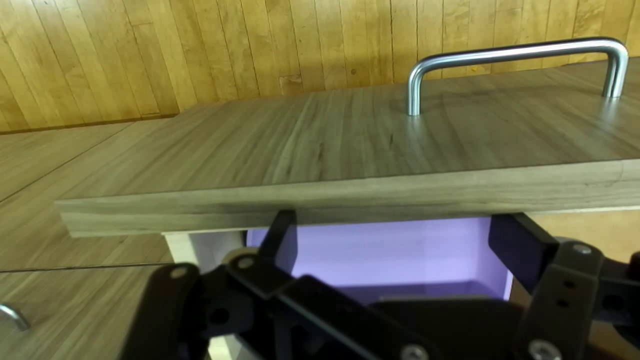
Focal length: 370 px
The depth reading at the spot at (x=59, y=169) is sixty-seven centimetres.
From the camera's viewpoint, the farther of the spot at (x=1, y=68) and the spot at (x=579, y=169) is the spot at (x=1, y=68).
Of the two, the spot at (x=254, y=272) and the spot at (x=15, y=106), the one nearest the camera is the spot at (x=254, y=272).
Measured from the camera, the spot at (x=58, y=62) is ninety-five centimetres away.
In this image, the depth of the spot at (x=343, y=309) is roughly nine centimetres.
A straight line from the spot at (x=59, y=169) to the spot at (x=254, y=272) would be seventy-two centimetres long.
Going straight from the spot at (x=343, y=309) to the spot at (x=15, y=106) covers one hundred twenty-seven centimetres.
